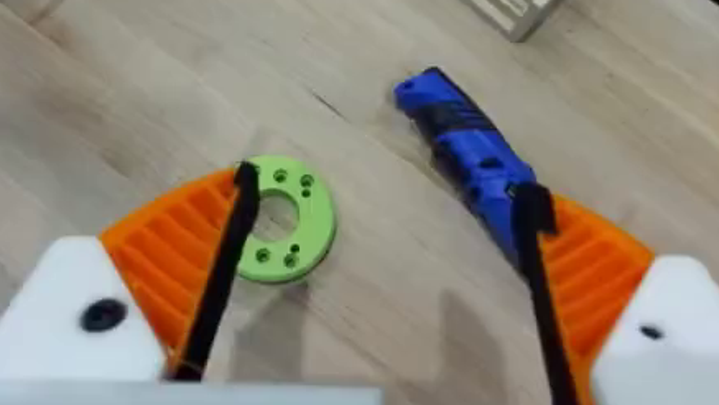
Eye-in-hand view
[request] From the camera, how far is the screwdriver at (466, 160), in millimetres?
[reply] 429 millimetres.
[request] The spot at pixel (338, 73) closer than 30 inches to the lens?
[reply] Yes.
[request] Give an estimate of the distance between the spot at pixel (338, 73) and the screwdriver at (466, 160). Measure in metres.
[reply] 0.127 metres.
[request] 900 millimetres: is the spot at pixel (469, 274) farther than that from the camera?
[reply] No.
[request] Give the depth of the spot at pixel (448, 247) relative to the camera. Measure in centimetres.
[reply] 45.0 centimetres.
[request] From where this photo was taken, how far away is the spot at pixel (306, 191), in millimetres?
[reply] 435 millimetres.
